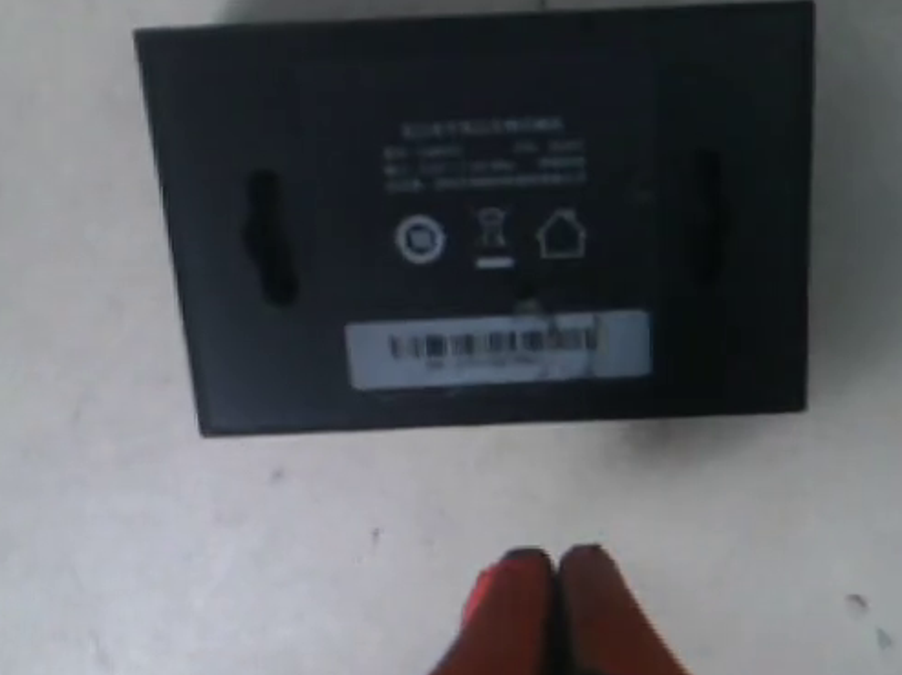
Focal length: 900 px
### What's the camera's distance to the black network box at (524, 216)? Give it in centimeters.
11.0cm

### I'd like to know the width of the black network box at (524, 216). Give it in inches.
1.9in

